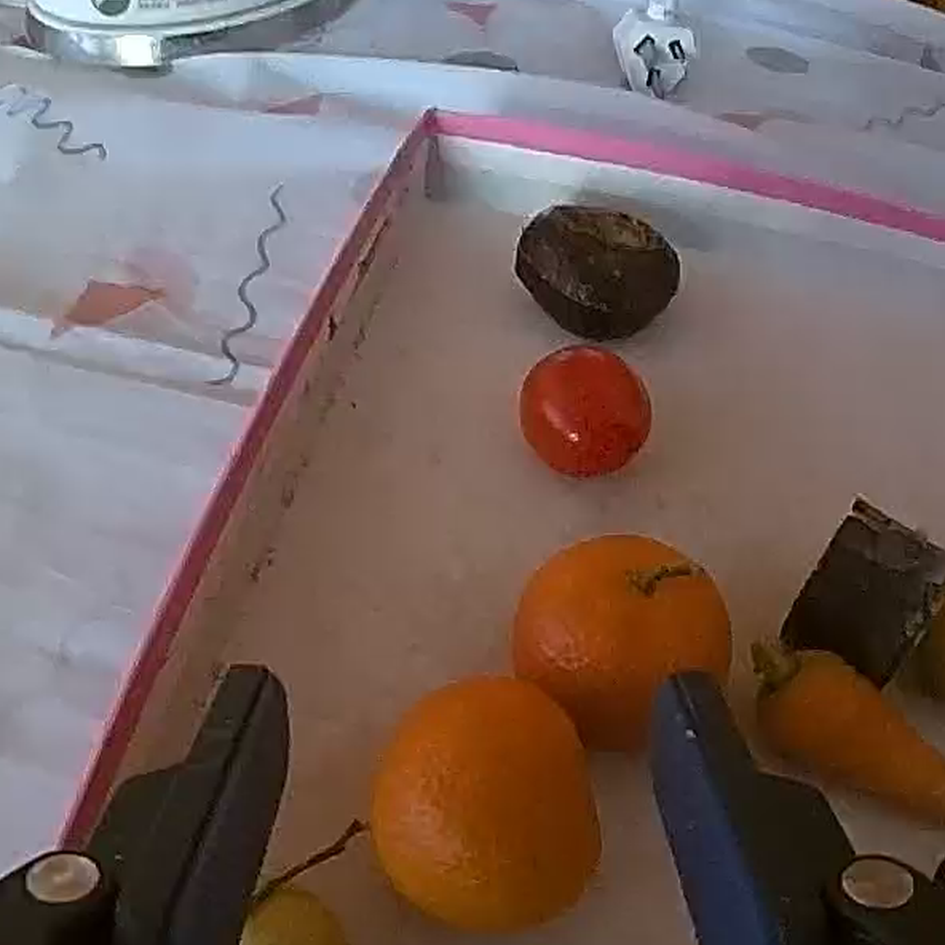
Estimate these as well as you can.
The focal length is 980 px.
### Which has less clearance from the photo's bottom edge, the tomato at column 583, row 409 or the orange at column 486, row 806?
The orange.

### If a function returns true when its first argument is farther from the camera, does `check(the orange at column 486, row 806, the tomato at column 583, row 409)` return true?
No.

